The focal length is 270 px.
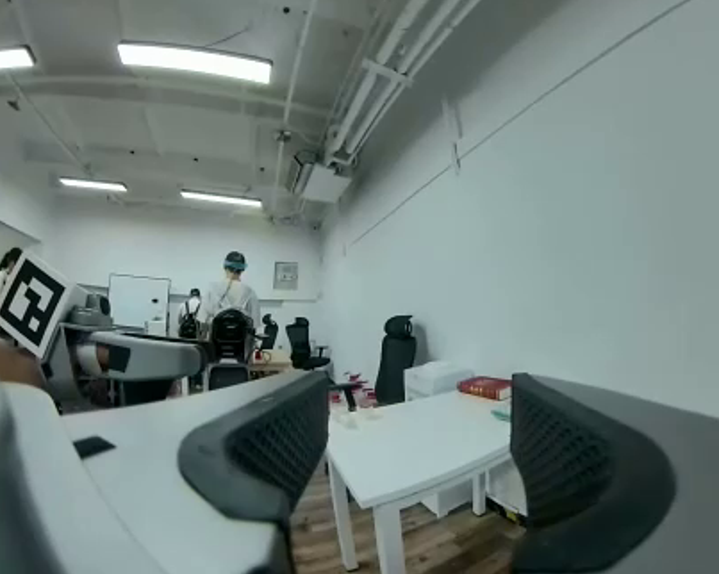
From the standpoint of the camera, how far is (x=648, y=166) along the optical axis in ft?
1.754

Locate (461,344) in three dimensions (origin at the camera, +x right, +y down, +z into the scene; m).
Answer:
(0.618, 0.376, 1.597)

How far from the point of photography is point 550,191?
95.5 centimetres

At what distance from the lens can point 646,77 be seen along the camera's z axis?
17.29 inches

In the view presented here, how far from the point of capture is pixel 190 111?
8.845 feet

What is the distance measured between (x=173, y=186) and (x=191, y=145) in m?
1.234

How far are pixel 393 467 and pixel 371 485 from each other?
0.098 m

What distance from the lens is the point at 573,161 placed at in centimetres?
82.2

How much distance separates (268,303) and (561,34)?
5.684m

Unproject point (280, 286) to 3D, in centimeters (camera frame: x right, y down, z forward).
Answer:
(-159.4, 0.1, 554.7)

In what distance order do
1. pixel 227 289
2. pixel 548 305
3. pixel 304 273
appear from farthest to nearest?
1. pixel 304 273
2. pixel 227 289
3. pixel 548 305

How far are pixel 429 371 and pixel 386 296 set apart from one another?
1254 millimetres

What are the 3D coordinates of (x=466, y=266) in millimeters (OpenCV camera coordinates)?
(644, -114, 1538)

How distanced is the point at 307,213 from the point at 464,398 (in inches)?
191.98

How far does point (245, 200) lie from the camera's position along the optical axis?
159.74 inches

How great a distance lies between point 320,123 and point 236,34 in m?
1.426

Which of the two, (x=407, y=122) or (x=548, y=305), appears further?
(x=407, y=122)

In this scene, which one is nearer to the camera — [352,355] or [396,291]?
[396,291]

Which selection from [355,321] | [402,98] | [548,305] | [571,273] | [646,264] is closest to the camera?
[646,264]

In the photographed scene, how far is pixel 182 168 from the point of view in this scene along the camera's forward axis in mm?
3844

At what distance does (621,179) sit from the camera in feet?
2.103

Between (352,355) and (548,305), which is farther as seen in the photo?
(352,355)

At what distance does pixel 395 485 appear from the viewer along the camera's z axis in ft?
1.995
